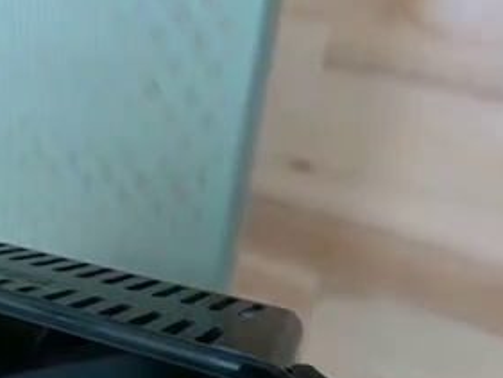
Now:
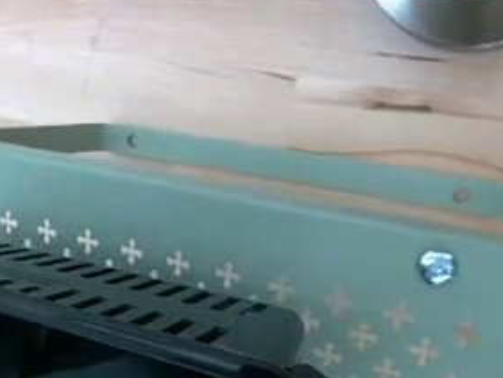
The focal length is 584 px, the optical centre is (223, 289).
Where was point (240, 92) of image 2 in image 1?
out of view
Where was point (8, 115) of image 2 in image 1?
out of view
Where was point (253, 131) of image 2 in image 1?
out of view
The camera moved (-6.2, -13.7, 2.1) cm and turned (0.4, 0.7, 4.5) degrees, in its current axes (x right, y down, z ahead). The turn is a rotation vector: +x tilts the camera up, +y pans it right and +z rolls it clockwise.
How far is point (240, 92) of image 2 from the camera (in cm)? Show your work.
Same point in image 1: out of view, so can't triangulate
Estimated depth: about 28.9 cm
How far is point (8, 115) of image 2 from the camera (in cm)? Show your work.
Same point in image 1: out of view, so can't triangulate
Estimated depth: about 34.9 cm
